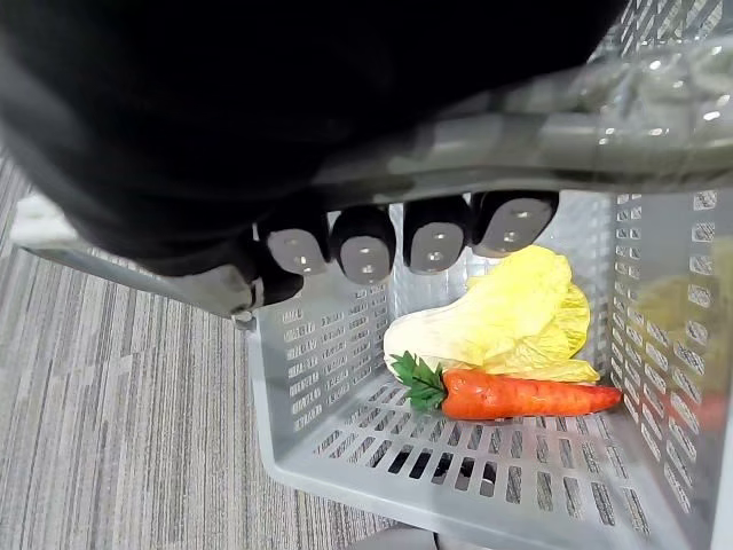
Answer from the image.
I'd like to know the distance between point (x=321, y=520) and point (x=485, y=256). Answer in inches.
about 25.8 inches

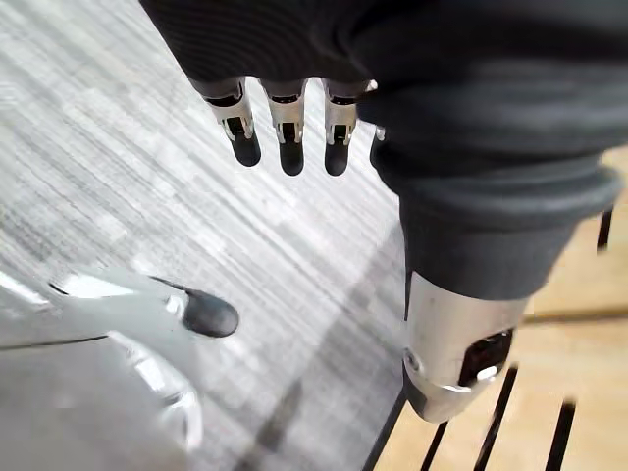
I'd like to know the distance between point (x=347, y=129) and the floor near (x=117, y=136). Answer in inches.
about 24.7 inches

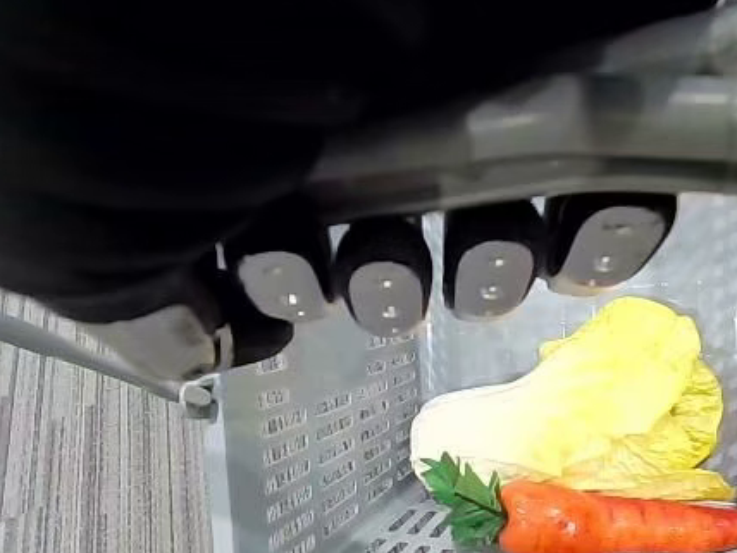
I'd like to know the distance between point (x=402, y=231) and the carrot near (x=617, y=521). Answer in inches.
about 10.5 inches

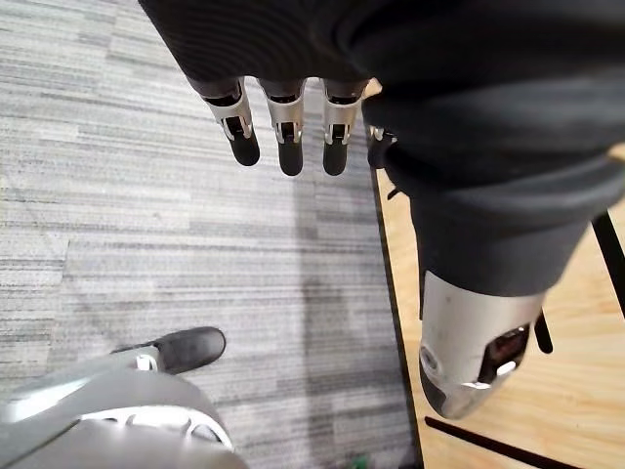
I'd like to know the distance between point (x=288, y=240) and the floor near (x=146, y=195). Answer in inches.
about 12.0 inches

